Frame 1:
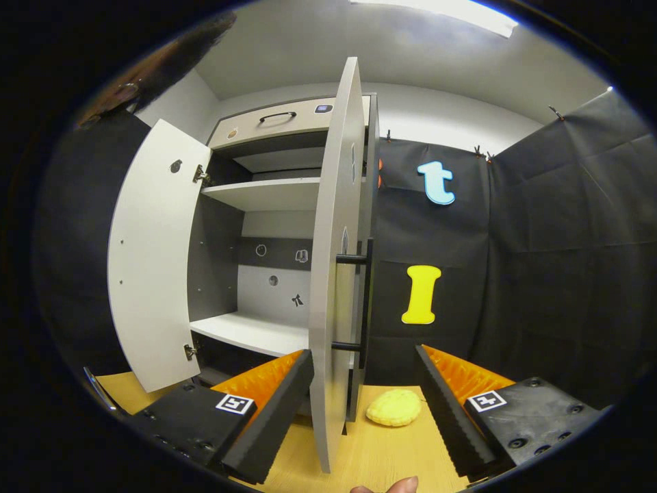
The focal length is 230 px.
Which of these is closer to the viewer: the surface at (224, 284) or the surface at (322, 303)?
the surface at (322, 303)

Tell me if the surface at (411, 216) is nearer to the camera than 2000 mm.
yep

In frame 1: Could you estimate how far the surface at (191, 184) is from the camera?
533 mm

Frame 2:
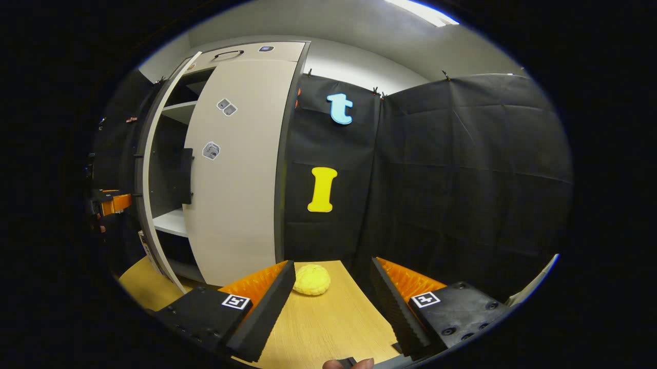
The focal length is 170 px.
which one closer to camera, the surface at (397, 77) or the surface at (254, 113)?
the surface at (254, 113)

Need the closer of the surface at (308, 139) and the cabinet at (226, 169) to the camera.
the cabinet at (226, 169)

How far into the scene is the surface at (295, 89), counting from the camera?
344 mm

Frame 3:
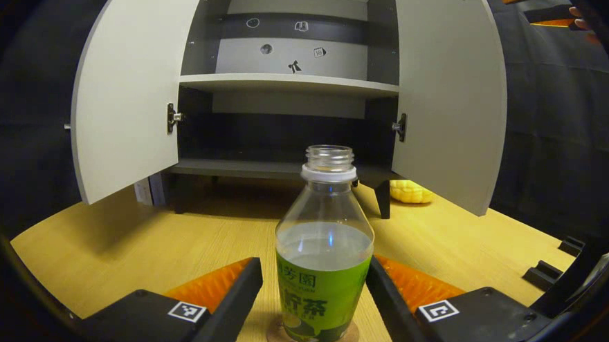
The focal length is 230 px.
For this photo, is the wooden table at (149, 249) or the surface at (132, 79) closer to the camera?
the surface at (132, 79)

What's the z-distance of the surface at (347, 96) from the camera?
569 mm

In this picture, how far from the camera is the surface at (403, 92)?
387 mm

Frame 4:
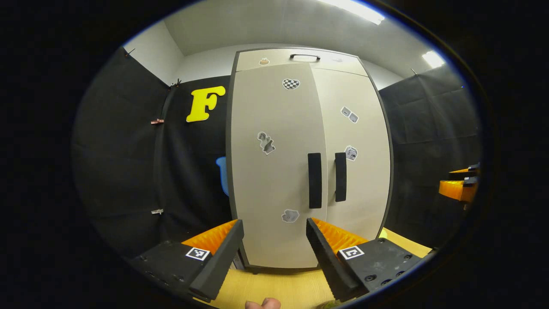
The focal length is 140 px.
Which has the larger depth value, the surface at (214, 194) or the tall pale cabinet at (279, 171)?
the surface at (214, 194)

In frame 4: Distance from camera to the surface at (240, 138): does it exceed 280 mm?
yep

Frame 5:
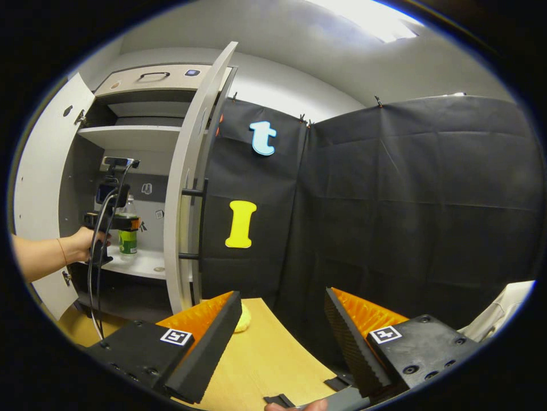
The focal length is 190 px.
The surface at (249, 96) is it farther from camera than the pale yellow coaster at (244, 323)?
yep

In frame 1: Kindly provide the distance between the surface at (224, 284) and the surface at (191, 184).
414 mm

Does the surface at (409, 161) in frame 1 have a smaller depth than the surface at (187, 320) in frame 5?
nope

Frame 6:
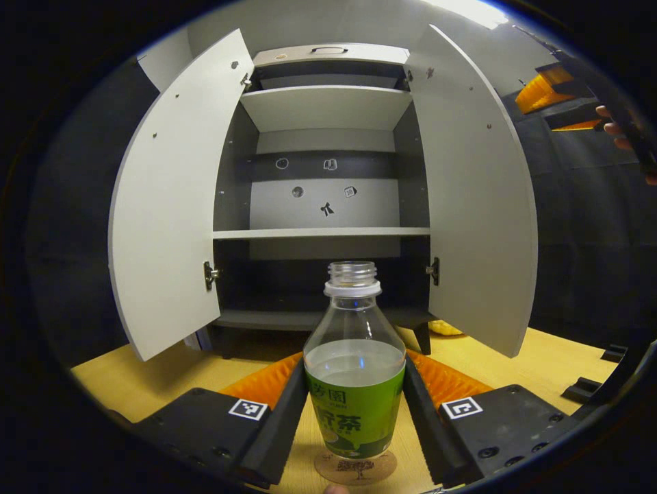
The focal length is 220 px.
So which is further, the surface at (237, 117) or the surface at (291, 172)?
the surface at (291, 172)

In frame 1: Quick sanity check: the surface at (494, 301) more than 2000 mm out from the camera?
nope

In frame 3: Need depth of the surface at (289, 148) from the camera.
646 mm

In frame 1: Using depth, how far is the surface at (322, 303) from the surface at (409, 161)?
1119 mm

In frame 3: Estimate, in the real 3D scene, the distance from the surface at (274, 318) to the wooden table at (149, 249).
263 mm

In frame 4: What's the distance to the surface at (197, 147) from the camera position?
799 mm

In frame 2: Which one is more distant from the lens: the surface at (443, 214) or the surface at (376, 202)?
the surface at (376, 202)

